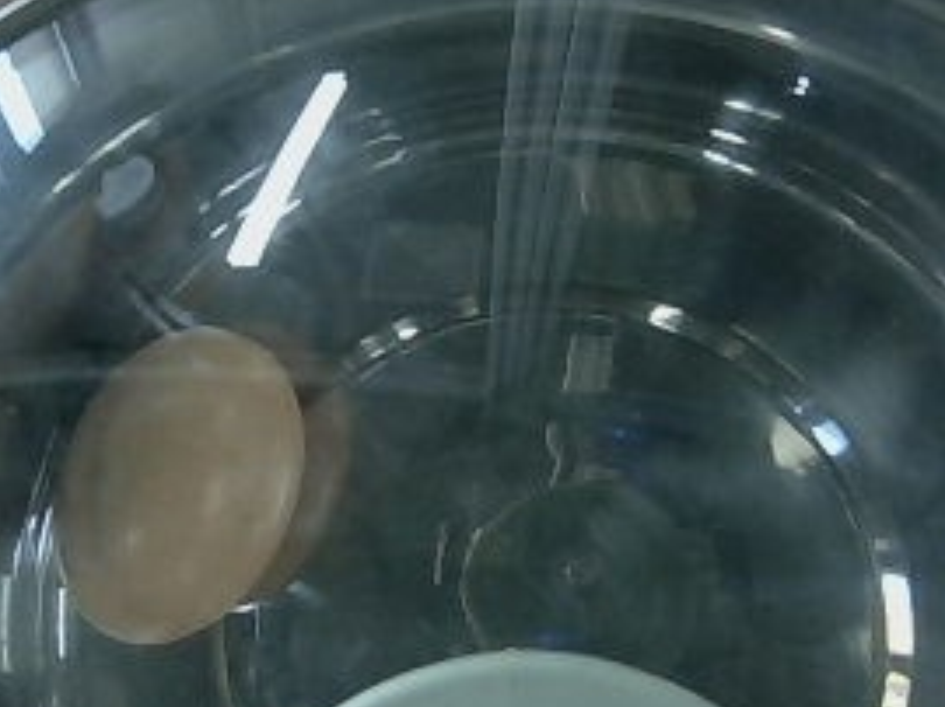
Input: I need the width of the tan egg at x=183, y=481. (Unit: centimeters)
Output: 3.9 centimeters
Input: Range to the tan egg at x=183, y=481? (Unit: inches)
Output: 10.4 inches
